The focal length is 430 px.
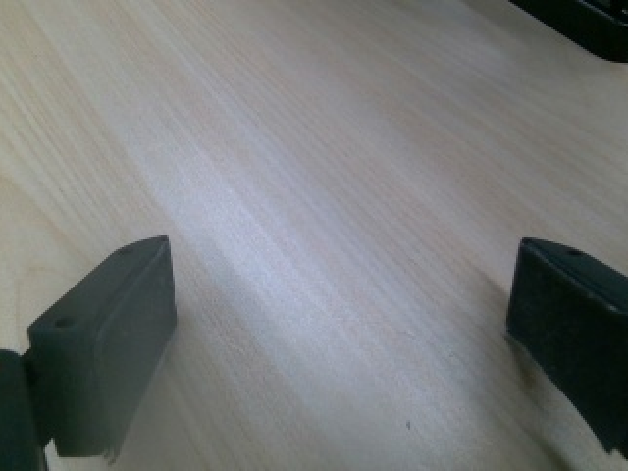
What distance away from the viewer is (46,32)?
0.153 m

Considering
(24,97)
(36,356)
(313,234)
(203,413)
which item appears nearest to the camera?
(36,356)

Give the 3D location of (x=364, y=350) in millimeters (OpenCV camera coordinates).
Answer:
(12, 27, 99)

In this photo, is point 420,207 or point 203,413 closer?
point 203,413

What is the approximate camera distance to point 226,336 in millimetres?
100

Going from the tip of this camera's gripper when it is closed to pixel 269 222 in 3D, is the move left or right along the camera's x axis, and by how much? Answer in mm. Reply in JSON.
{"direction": "left", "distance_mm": 18}

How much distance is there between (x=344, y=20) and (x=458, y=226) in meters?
0.092

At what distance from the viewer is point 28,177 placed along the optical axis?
12.2 centimetres

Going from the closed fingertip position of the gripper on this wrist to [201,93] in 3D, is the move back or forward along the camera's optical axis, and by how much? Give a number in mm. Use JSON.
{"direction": "forward", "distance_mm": 26}

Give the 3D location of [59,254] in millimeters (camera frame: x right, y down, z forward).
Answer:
(-67, 5, 110)

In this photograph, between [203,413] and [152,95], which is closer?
[203,413]

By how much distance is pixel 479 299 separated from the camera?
106mm

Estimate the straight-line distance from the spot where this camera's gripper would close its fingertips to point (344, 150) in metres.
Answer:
0.036

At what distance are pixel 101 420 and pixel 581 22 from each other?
180 mm

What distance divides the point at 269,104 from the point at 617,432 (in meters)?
0.118

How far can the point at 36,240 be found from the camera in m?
0.112

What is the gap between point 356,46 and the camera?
15.0 centimetres

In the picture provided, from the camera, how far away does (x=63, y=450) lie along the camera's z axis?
0.200 feet

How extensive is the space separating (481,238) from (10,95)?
0.154 metres

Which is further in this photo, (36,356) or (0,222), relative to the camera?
(0,222)

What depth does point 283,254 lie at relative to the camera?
0.111 m

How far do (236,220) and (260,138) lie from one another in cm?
3.0

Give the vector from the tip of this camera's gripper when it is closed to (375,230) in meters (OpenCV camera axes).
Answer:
(0.010, -0.008, 0.002)

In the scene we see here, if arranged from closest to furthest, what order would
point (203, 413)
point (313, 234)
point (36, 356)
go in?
point (36, 356)
point (203, 413)
point (313, 234)

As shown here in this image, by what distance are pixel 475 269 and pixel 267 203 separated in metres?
0.058

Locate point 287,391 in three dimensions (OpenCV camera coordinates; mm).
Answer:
(-6, 35, 94)

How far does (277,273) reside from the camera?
10.9 cm
